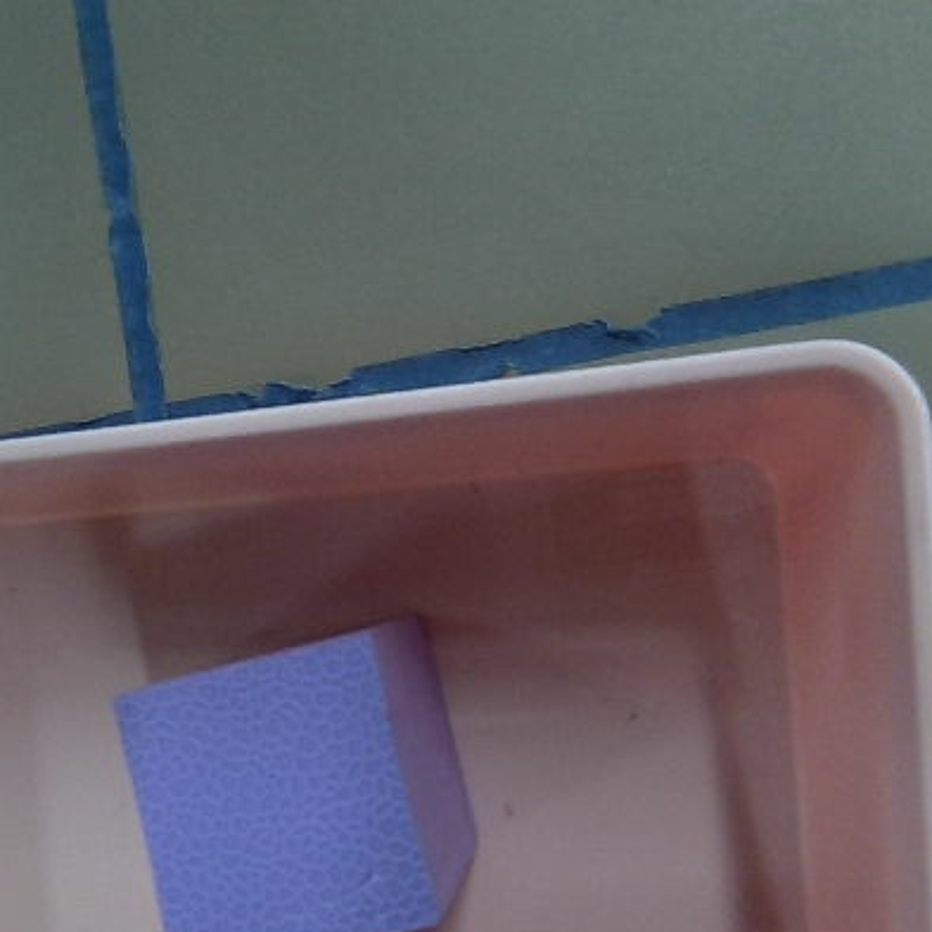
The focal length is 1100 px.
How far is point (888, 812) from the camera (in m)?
0.19
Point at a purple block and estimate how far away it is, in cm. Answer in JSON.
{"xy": [299, 790], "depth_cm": 23.1}
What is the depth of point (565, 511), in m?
0.28
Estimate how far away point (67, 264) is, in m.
0.31
